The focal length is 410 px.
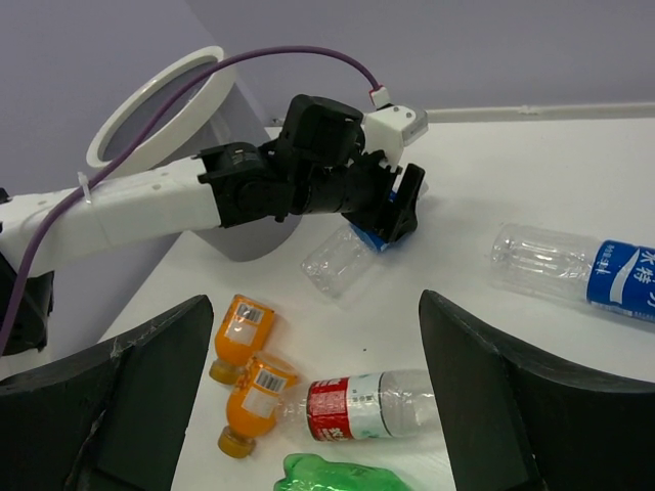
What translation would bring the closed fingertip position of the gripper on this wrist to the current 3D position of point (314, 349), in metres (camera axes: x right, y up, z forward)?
(-0.014, -0.113, 0.381)

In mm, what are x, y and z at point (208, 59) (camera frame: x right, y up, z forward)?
(-188, 293, 623)

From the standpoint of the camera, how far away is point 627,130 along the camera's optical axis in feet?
1.64

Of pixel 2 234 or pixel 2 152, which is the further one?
pixel 2 152

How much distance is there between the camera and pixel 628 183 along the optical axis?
0.46 metres

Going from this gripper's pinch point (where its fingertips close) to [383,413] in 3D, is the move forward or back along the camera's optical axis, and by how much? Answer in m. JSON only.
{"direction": "forward", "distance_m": 0.232}

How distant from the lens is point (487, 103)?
2.144ft

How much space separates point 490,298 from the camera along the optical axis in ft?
1.49

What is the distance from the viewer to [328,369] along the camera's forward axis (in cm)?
50.1

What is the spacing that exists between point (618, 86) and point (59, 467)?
667 mm

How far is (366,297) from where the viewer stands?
0.54 meters

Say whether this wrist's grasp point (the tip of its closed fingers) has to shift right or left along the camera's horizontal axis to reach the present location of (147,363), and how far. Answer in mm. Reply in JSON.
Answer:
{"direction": "left", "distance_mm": 38}

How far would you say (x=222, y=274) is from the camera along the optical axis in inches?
28.34

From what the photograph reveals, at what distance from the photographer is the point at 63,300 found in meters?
0.77

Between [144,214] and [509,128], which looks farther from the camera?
[509,128]

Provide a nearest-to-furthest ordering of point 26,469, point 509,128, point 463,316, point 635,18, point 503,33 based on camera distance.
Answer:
1. point 26,469
2. point 463,316
3. point 635,18
4. point 503,33
5. point 509,128

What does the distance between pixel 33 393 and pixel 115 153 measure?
0.65 m

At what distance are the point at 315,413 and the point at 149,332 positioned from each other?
342 mm

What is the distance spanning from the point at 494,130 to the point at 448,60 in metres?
0.13

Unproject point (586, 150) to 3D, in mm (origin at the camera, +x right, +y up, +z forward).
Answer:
(330, 125, 512)

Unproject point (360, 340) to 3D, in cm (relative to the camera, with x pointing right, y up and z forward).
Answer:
(3.9, -11.4, 50.3)

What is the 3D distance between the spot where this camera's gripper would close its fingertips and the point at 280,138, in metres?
0.28

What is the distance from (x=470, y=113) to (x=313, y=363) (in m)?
0.47

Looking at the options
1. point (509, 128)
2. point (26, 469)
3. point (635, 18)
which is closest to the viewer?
point (26, 469)

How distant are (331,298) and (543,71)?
435 mm

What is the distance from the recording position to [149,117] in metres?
0.68
